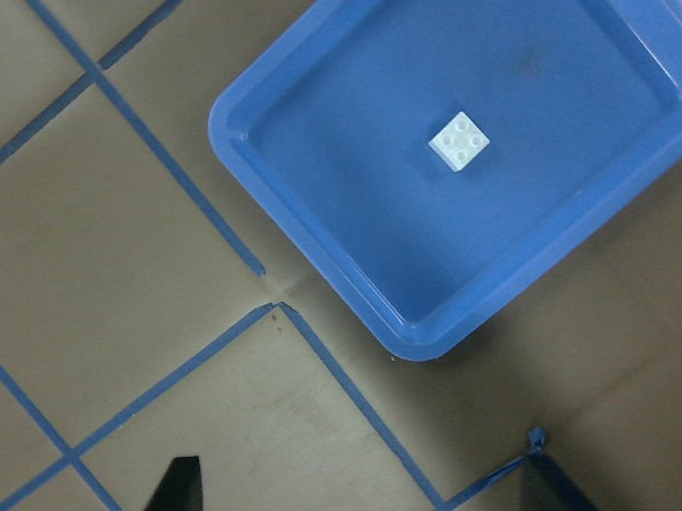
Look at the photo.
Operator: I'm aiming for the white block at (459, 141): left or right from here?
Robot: right
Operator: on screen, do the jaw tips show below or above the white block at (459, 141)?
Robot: below
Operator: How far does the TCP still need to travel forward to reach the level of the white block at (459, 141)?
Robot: 260 mm
